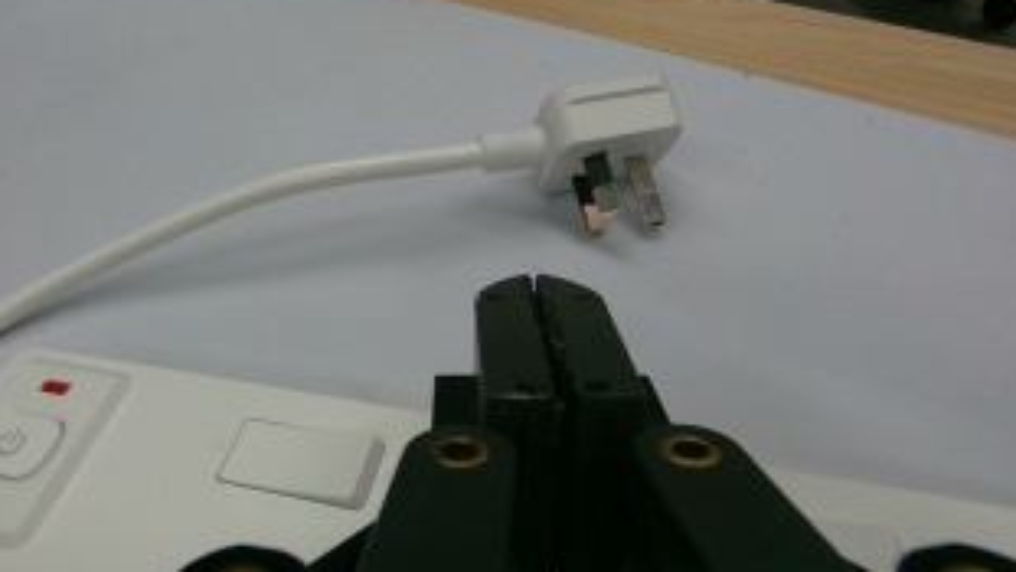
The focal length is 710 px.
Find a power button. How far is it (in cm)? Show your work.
Location: (14, 442)
Opposite edges: (6, 479), (19, 411)
Size in the image = √((19 − 6)² + (479 − 411)²) = 69 px
Real size ≈ 1.4 cm
Depth = focal length × real size ÷ size in the image = 710 × 1.4 ÷ 69 = 14.4 cm
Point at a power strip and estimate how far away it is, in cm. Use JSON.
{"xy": [115, 465], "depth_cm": 13.4}
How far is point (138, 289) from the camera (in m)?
0.20
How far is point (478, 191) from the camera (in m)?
0.22
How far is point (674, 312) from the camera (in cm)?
17.8
